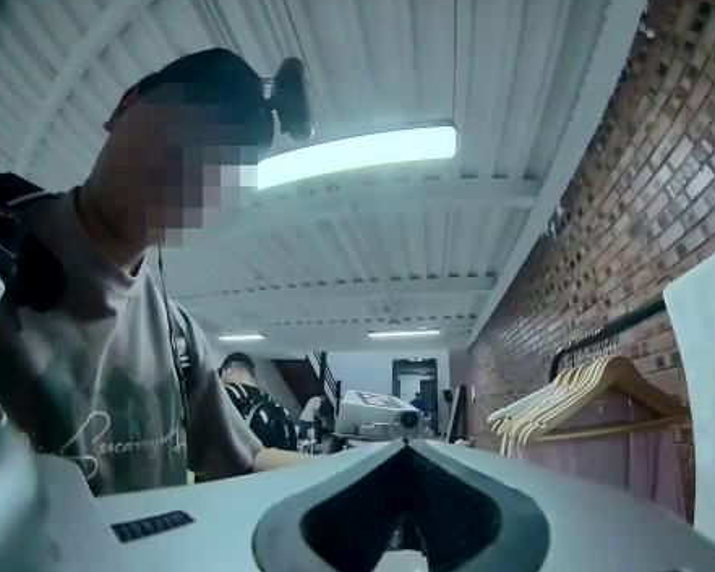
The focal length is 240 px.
The depth of the spot at pixel (459, 344) is 4.03 m.
Of the spot at pixel (219, 297) and the spot at pixel (539, 264), the shallower in depth is the spot at pixel (539, 264).
Straight-line distance, the spot at pixel (286, 316) to the spot at pixel (459, 344): 3.16 m.
